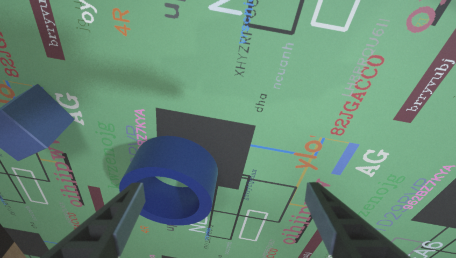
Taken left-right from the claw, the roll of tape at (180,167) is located 4.5 cm to the left.
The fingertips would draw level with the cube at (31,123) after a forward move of 12.6 cm.
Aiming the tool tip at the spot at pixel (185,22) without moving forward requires 3.2 cm to the left and 8.0 cm up.
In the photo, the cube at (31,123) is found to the left of the gripper.
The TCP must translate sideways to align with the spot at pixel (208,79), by 1.6 cm to the left.
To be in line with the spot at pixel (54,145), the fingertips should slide 21.4 cm to the left.
